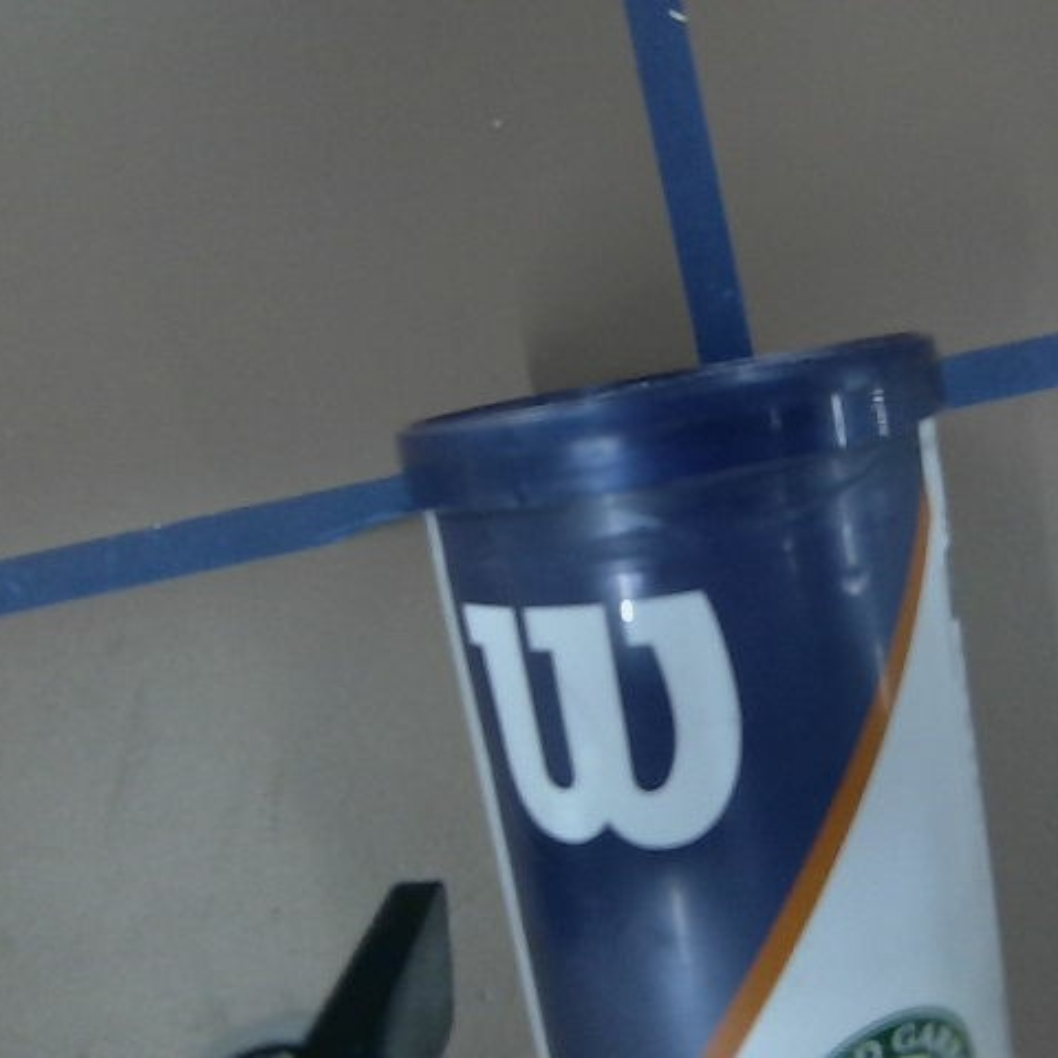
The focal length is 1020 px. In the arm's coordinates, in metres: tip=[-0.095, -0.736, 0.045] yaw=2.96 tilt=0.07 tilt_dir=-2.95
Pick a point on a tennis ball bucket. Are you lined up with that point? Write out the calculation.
Tennis ball bucket: at (695, 728)
Where the gripper would land: (753, 901)
Gap right in the picture ~ -0.010 m
Gap up in the picture ~ 0.034 m
Picture right, in the arm's axes = (cos(yaw), sin(yaw)) = (cos(2.96), sin(2.96)) = (-0.984, 0.181)
Picture up, in the arm's axes = (-sin(yaw), cos(yaw)) = (-0.181, -0.984)
Move = gap right * picture right + gap up * picture up = -0.010 * (-0.984, 0.181) + 0.034 * (-0.181, -0.984) = (0.004, -0.035) m
New position = tip + move = (-0.095, -0.736) + (0.004, -0.035) = (-0.091, -0.771) m
Distance to move = sqrt(0.004**2 + (-0.035)**2) = 0.035 m
Lined up (within 0.02 m)? 0.035 >= 0.02, so no
